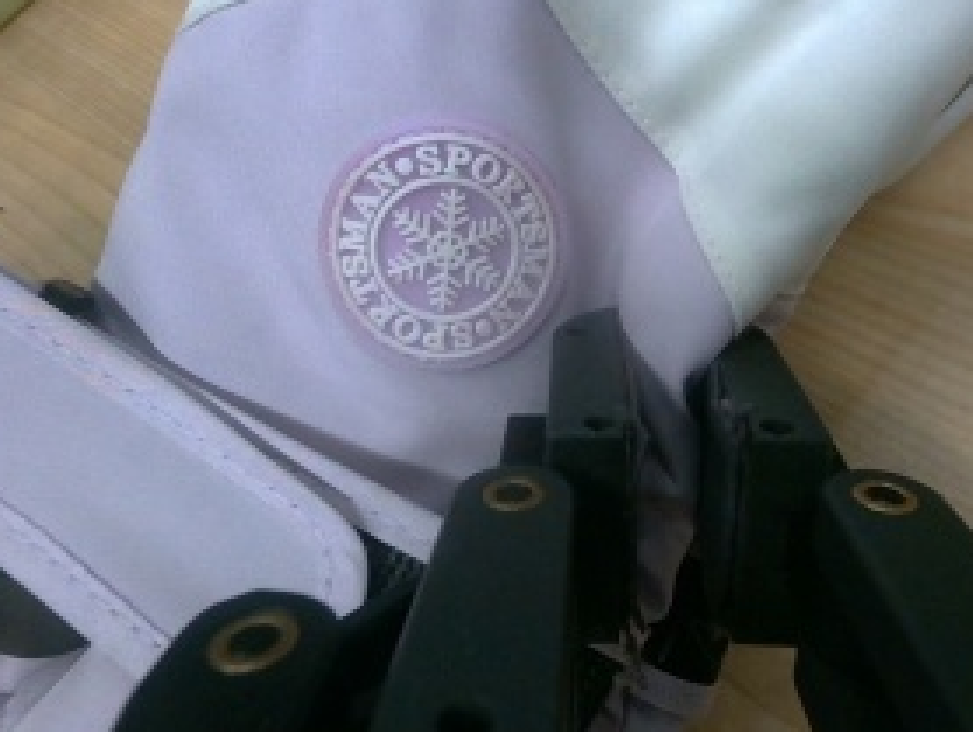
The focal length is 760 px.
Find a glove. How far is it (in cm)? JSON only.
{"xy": [505, 124], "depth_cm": 9.1}
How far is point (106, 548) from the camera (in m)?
0.09
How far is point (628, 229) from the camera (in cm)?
9.7
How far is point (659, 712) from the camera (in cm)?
9.6
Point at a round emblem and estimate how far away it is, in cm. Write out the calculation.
Location: (439, 236)
Opposite edges: (327, 248), (558, 248)
Span in the image = 558 - 327 = 231 px
Physical span ~ 2.9 cm
Depth = focal length * physical span / span in the image = 760 * 2.9 / 231 = 9.5 cm
